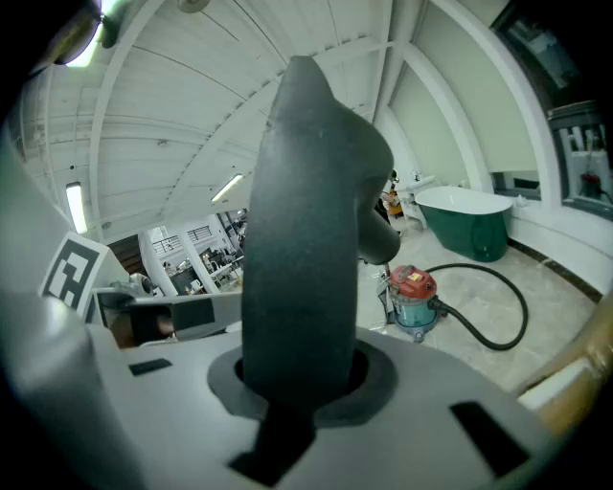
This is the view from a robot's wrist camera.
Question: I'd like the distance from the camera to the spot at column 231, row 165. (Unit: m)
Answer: 2.80m

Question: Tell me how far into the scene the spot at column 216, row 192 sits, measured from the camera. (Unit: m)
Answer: 3.22m

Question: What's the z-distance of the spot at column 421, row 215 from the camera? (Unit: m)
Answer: 2.06m

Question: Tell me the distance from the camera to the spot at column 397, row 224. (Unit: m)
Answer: 2.91m

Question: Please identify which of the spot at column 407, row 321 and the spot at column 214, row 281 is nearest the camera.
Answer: The spot at column 407, row 321

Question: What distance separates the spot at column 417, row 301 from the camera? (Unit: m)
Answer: 0.67m

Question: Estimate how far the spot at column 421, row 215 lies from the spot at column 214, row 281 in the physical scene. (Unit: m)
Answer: 5.33m

